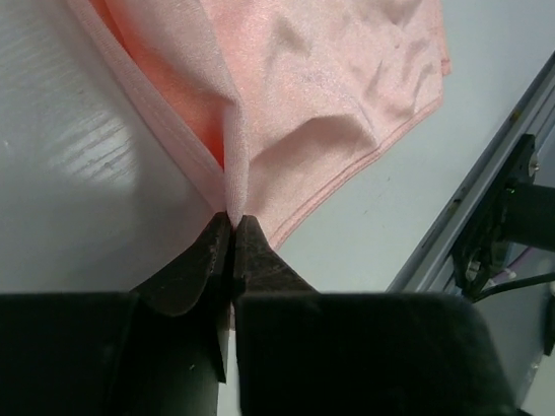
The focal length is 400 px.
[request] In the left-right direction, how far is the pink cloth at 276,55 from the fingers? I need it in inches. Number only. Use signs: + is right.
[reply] +0.7
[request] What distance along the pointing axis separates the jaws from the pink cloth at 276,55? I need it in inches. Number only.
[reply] 2.6
